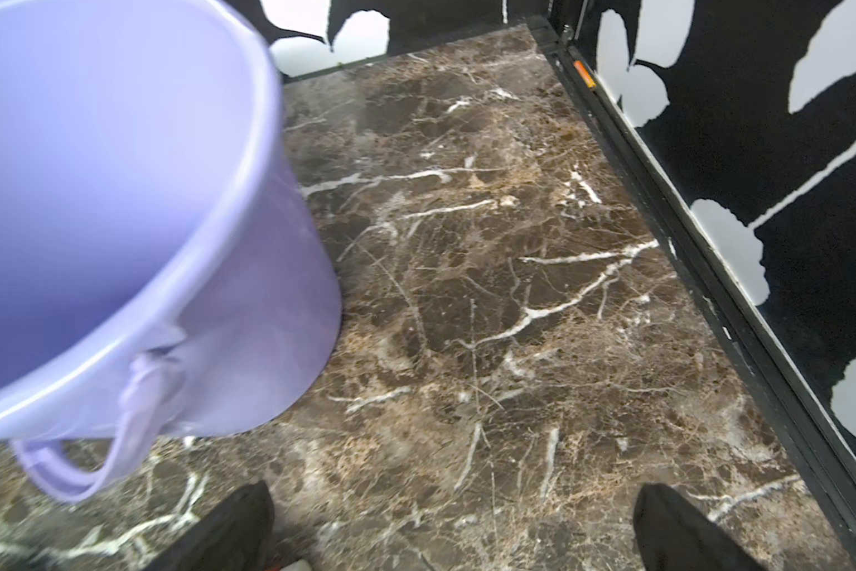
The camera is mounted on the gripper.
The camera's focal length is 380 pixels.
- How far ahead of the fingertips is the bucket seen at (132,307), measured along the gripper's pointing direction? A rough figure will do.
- 3 cm
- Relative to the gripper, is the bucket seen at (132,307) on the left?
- yes
